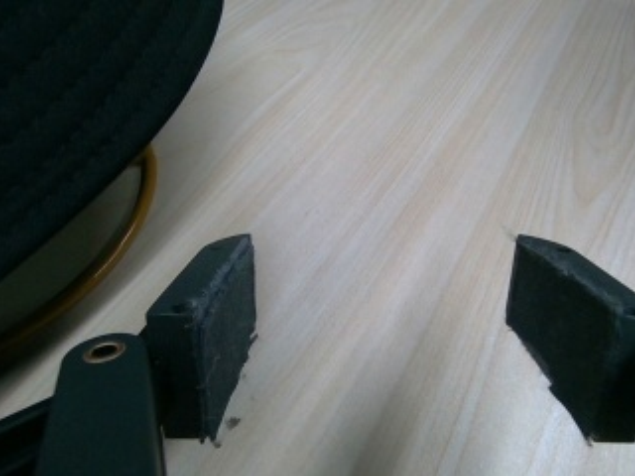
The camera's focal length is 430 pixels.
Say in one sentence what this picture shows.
A dark gripper with two open jaws is over a pale wood-grain surface, with a dark stitched fabric item and a golden-brown curved rim at the left.
Depth estimate for the hat brim @ (32, 129), please. Use m. Leave out the unit.
0.096
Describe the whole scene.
Two dark, worn gripper jaws are spread apart above a light surface with a wood-grain pattern. At the upper left is a dark fabric item with curved rows of stitching, like a hat brim. A curved golden-brown rim shows beneath it, and the middle of the surface between the jaws is empty.
Looking at this photo, what's the depth of the spot at (302, 260)? Use m. Leave out the unit.
0.168
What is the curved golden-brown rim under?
It is under the edge of the dark stitched fabric item.
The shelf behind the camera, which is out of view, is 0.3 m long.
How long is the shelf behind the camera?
The shelf is 0.3 m long.
Which of these is closer to the viewer: the spot at (481, 262) or the spot at (153, 167)?
spot at (481, 262)
what depth is the spot at (356, 24) at
Use m. Leave out the unit.
0.269
